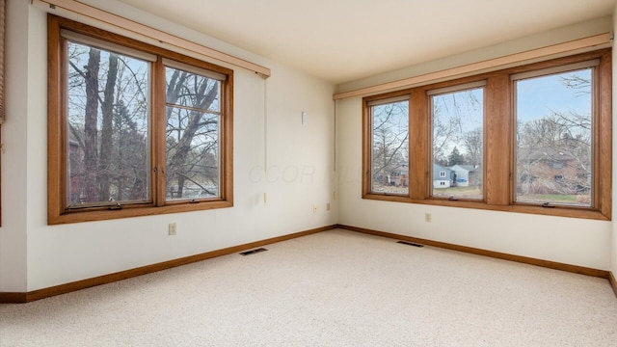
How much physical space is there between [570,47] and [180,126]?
4.04 m

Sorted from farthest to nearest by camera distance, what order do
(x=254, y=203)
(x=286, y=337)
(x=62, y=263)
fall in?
1. (x=254, y=203)
2. (x=62, y=263)
3. (x=286, y=337)

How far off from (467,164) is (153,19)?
12.9ft

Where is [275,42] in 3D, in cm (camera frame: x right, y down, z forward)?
(-39, -152, 357)

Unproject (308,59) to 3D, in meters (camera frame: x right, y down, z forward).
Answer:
(0.01, -1.52, 4.08)

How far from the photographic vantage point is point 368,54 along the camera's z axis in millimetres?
3891

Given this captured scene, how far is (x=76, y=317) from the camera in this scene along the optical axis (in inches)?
81.6

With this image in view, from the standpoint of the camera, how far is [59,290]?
245 cm

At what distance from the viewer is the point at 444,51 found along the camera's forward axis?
3.77 meters

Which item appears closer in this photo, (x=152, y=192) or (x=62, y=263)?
(x=62, y=263)

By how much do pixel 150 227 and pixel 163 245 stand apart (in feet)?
0.75

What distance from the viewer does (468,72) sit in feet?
12.2

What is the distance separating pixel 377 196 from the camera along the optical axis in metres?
4.77

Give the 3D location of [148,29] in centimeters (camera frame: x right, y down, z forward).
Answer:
(-148, -134, 284)

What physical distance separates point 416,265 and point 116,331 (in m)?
2.71

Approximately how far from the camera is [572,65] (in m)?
3.13

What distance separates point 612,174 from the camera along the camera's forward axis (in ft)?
9.25

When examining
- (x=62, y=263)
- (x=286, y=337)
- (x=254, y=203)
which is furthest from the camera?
(x=254, y=203)

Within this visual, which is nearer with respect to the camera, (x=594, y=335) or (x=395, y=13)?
(x=594, y=335)

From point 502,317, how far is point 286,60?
362cm

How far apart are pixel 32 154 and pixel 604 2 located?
4.90m

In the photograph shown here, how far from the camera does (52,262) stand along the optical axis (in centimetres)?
243

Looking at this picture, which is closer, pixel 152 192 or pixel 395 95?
pixel 152 192
